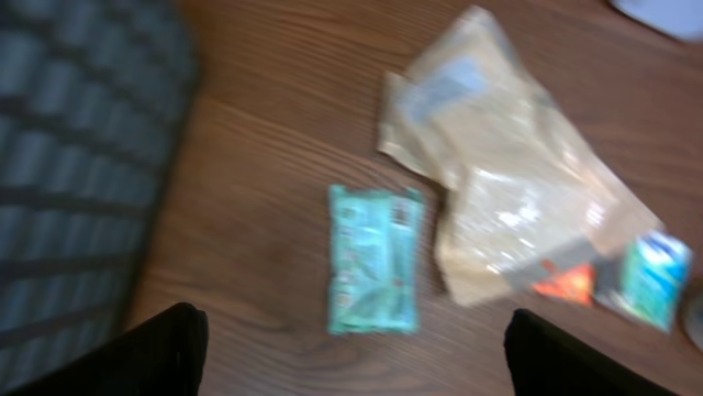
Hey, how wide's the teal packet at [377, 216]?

About 6.9 cm

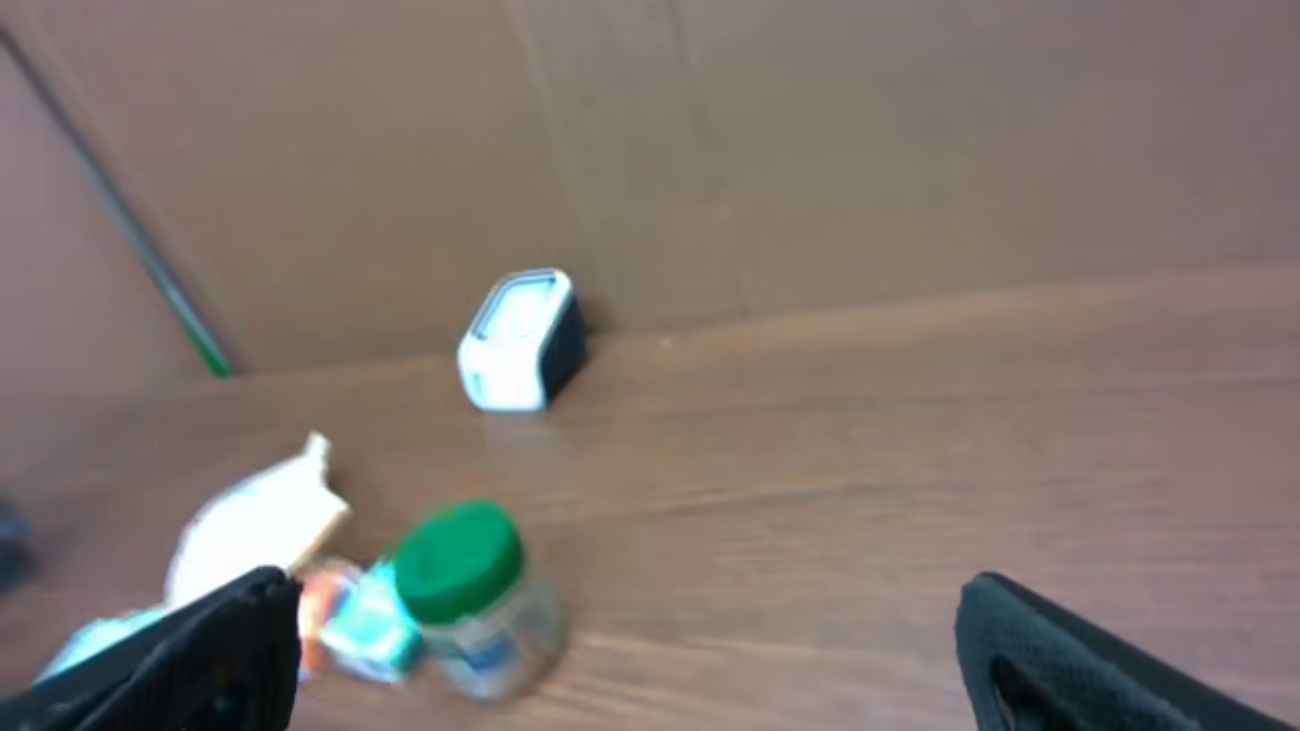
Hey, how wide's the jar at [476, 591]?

About 6.0 cm

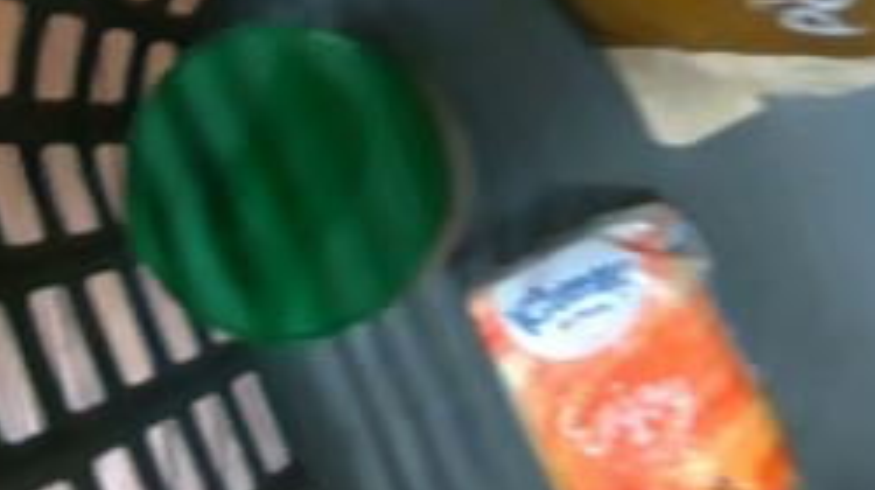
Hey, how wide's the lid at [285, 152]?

About 6.5 cm

